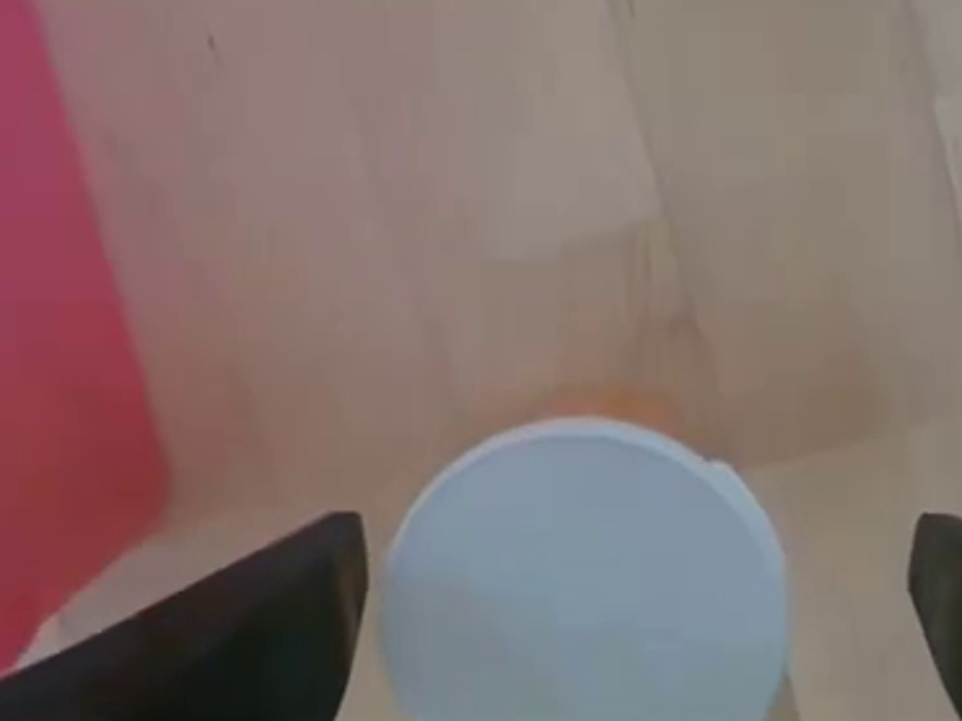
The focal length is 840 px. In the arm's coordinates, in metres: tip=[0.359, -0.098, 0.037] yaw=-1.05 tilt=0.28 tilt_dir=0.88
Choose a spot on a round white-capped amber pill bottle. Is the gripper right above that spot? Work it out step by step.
Round white-capped amber pill bottle: pixel (589, 615)
Going straight down, the gripper lands at: (636, 576)
Error right in the image ≈ -0.004 m
Error up in the image ≈ 0.000 m
Image right, in the arm's axes = (cos(yaw), sin(yaw)) = (cos(-1.05), sin(-1.05)) = (0.498, -0.867)
Image up, in the arm's axes = (-sin(yaw), cos(yaw)) = (0.867, 0.498)
Move = error right × image right + error up × image up = -0.004 × (0.498, -0.867) + 0.000 × (0.867, 0.498) = (-0.002, 0.003) m
New position = tip + move = (0.359, -0.098) + (-0.002, 0.003) = (0.357, -0.095) m
Distance to move = √((-0.002)² + 0.003²) = 0.004 m
Lined up (within 0.02 m)? 0.004 < 0.02, so yes
